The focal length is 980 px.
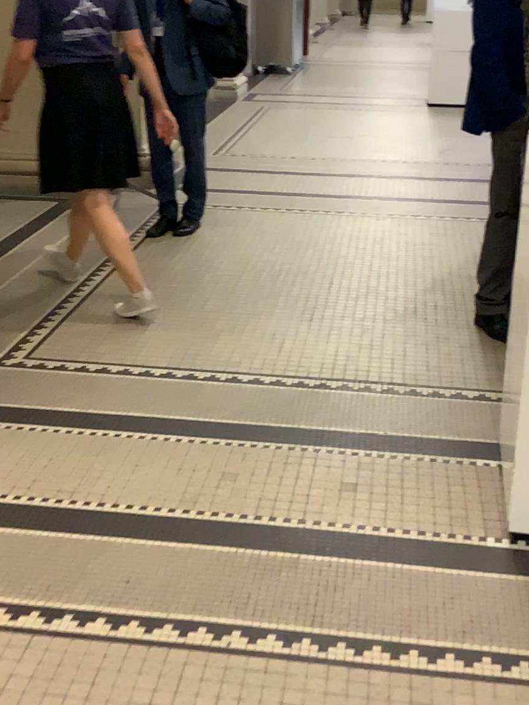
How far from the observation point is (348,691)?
2.07m

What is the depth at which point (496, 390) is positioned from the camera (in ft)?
11.5

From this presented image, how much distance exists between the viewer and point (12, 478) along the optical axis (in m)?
2.86

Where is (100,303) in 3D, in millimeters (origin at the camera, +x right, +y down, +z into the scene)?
(-718, -216, 4275)

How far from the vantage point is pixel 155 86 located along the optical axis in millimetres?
4188

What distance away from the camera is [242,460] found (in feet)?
9.85

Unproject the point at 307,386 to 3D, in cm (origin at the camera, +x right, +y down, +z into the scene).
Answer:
(16, 12, 354)

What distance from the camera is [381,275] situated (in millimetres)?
4643

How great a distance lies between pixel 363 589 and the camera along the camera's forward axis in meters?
2.38

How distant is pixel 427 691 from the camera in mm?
2067

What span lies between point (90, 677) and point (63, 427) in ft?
4.02

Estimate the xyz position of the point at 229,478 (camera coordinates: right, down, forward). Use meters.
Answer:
(-0.10, 0.37, 2.89)

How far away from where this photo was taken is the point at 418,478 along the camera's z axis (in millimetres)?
2915
